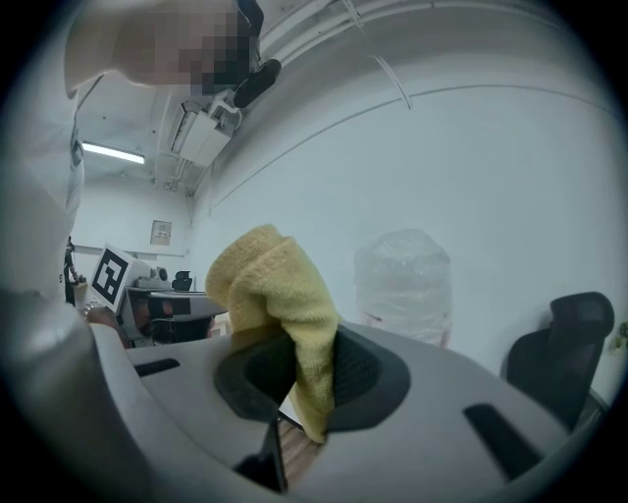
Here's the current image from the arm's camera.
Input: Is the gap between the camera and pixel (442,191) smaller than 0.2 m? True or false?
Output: False
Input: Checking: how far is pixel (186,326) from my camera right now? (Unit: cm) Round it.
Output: 14 cm
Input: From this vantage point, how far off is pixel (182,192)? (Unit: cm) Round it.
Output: 265 cm
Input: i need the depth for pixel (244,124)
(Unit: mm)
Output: 1493 mm
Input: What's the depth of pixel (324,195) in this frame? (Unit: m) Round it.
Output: 0.76 m
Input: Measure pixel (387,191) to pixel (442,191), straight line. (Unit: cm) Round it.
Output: 22 cm
